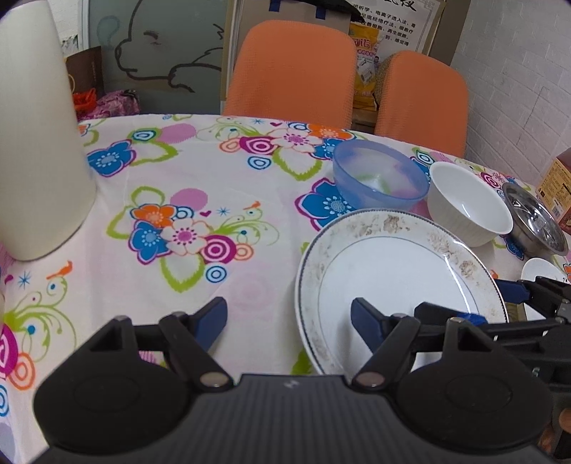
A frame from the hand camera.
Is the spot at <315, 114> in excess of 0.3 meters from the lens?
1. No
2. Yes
2.
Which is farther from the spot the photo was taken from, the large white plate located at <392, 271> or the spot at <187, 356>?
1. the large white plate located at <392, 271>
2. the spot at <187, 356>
1.
